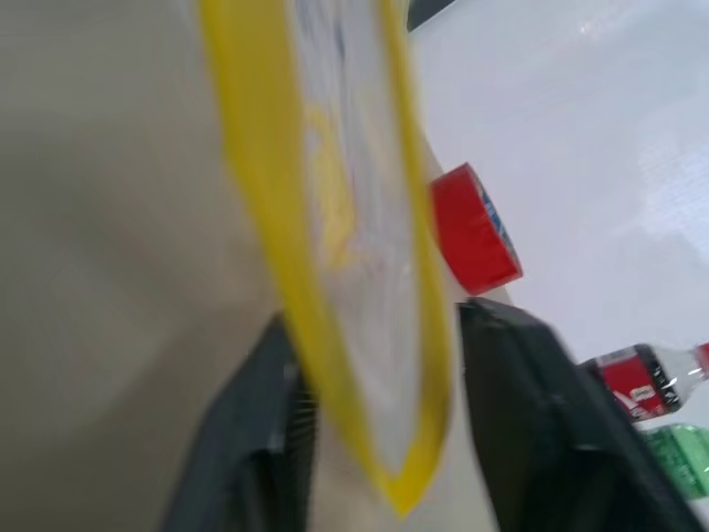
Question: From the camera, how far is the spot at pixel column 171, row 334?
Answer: The depth is 8.5 cm.

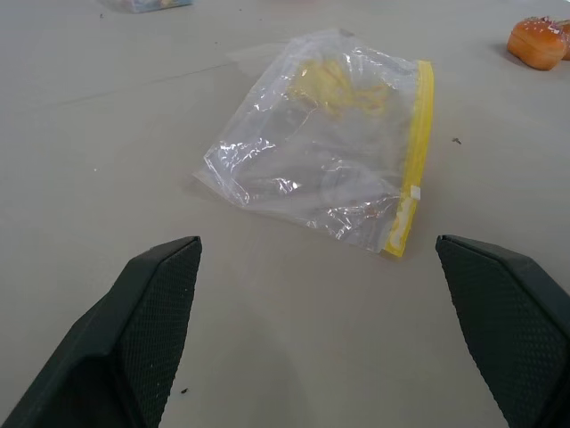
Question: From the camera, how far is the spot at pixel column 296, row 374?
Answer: The depth is 13.0 cm.

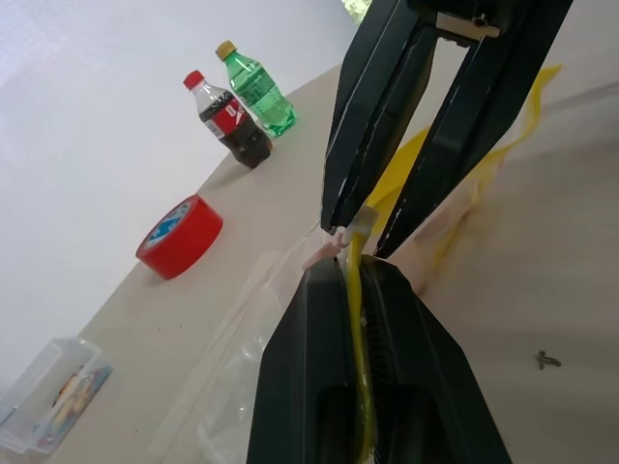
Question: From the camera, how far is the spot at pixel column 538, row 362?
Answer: The depth is 13.6 cm.

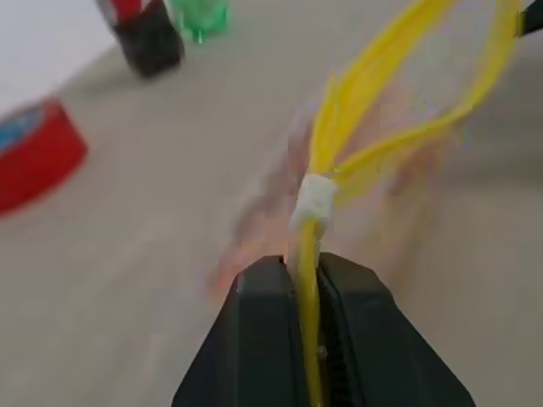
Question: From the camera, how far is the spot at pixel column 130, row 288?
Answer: The depth is 28.1 cm.

